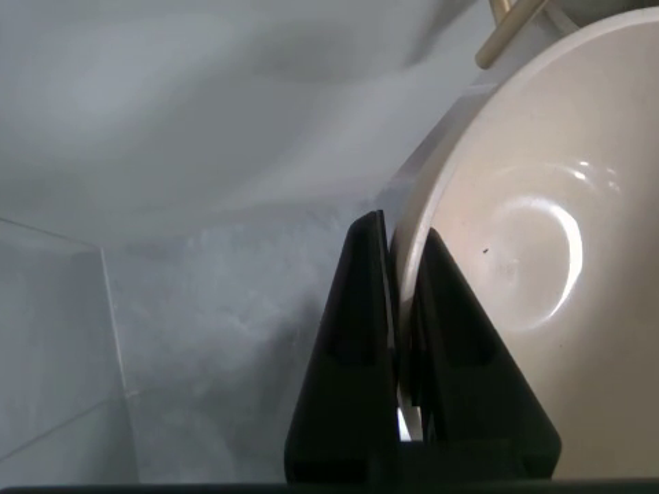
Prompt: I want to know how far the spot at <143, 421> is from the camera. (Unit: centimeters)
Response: The camera is 71.3 centimeters from the spot at <143, 421>.

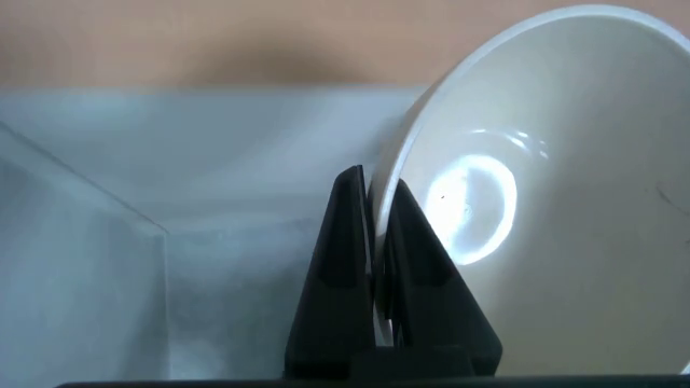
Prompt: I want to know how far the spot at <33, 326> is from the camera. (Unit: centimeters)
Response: The camera is 31.0 centimeters from the spot at <33, 326>.

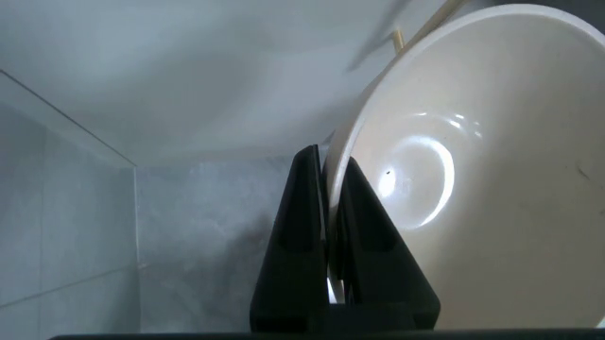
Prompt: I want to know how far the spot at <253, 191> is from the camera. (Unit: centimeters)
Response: The camera is 80.4 centimeters from the spot at <253, 191>.

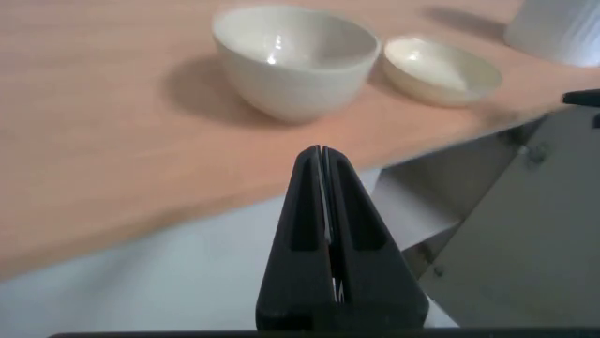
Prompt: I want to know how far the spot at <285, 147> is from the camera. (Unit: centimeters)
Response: The camera is 28.7 centimeters from the spot at <285, 147>.

